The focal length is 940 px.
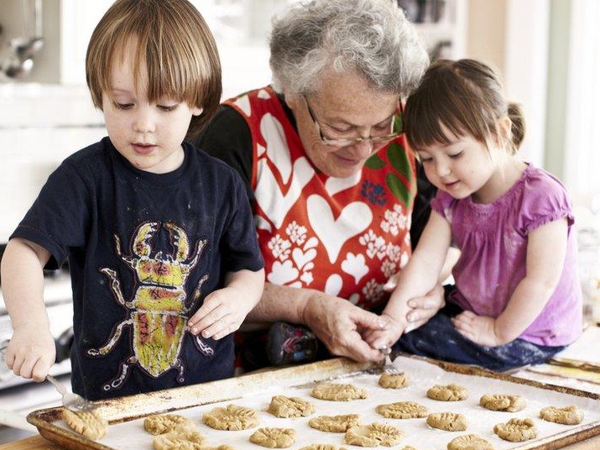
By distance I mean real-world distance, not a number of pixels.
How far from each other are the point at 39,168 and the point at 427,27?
65.9 inches

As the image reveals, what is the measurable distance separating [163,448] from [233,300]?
31 cm

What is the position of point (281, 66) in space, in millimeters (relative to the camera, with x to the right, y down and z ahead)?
(-32, -278, 1649)

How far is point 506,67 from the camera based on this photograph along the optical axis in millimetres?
3678

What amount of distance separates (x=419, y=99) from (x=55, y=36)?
4.28 feet

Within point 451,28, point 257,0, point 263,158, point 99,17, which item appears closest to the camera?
point 263,158

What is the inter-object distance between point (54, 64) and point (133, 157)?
136 cm

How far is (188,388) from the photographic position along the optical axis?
53.2 inches

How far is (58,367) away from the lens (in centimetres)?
235

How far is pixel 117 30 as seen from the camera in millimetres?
1276

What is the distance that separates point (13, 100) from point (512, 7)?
74.9 inches

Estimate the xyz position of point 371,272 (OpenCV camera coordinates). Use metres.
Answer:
(0.13, 0.09, 1.78)

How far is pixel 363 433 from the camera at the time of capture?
1256mm

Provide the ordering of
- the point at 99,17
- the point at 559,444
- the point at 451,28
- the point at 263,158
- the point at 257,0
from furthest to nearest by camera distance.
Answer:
the point at 451,28
the point at 257,0
the point at 99,17
the point at 263,158
the point at 559,444

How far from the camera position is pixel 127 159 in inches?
53.9

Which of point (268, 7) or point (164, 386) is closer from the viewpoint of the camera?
point (164, 386)

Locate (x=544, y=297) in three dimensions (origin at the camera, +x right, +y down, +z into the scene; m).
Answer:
(0.40, 0.12, 1.58)

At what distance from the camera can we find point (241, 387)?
143cm

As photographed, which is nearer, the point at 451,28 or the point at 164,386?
the point at 164,386

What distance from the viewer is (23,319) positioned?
3.90ft

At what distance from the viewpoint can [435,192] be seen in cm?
191

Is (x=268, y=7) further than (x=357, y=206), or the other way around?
(x=268, y=7)

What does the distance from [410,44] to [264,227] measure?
41 cm
